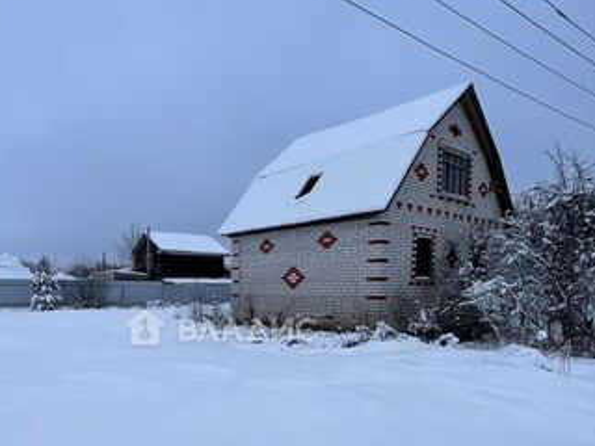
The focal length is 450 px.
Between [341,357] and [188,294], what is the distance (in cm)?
2233

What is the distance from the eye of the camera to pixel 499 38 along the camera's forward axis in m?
8.92

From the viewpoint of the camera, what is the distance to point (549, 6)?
823cm

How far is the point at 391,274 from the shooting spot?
12071 millimetres

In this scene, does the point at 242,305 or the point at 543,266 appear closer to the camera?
the point at 543,266

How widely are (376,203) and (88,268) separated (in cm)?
2688

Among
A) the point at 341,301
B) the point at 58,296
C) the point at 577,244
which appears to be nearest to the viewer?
the point at 577,244

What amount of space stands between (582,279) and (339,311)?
5401mm

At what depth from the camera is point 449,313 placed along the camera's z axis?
11.9m

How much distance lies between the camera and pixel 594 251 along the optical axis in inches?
340

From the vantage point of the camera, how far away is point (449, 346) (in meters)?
9.42

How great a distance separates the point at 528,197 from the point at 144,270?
3348 cm

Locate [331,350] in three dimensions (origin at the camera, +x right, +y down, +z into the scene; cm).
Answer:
(64, 245, 866)

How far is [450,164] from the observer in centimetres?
1459

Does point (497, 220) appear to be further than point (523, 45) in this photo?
Yes

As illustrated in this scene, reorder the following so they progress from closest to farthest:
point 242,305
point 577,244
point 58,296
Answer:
point 577,244 < point 242,305 < point 58,296

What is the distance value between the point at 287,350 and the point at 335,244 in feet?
15.5

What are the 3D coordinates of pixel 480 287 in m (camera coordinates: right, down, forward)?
(3.59, 1.34, 9.74)

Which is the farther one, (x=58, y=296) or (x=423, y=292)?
(x=58, y=296)

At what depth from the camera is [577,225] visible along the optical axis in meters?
8.89

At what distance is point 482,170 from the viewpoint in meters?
15.9

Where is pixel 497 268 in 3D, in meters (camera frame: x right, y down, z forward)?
(3.95, 0.99, 9.94)

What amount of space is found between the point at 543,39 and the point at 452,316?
6.06m
